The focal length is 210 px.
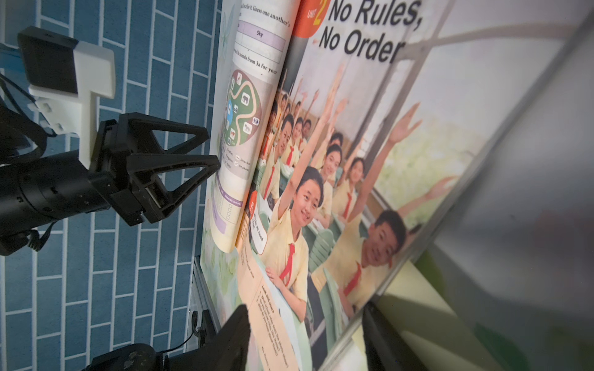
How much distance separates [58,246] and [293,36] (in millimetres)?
602

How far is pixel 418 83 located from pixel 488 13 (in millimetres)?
24

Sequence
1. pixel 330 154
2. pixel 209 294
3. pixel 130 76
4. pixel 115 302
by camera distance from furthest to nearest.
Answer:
pixel 115 302 > pixel 130 76 > pixel 209 294 > pixel 330 154

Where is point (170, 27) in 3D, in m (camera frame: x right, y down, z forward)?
(-0.293, -0.346, 0.470)

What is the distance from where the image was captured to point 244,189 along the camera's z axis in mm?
224

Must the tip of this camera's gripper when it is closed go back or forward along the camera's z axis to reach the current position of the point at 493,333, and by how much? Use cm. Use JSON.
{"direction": "back", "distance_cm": 3.1}

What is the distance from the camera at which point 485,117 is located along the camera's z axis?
64mm

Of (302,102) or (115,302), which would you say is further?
(115,302)

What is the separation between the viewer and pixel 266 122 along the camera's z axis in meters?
0.196

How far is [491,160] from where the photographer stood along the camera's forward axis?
65 millimetres

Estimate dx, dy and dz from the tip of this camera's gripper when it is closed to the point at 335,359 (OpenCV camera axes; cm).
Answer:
(1.9, 3.5, 1.9)

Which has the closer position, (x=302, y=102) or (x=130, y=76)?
(x=302, y=102)

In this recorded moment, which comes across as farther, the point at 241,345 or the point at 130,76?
the point at 130,76

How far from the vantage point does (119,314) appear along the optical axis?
0.508m

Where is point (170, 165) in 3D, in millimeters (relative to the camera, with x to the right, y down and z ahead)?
(-123, -23, 199)

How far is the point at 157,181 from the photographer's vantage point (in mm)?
204

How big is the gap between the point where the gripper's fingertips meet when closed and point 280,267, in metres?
0.068

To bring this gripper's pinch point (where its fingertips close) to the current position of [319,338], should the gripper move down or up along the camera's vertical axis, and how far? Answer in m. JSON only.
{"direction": "down", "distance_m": 0.030}

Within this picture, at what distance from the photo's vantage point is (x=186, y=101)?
51.1 centimetres

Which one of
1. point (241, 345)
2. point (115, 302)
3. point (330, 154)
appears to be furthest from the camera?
point (115, 302)

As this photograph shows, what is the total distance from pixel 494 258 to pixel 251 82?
0.187m

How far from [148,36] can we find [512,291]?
652 mm

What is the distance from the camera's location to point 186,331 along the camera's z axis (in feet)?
1.993

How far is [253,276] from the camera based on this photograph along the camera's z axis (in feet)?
0.664

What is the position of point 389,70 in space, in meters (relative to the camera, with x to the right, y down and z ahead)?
(0.040, -0.050, 0.092)

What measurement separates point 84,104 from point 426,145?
0.242 m

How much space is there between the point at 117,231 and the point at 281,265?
518 millimetres
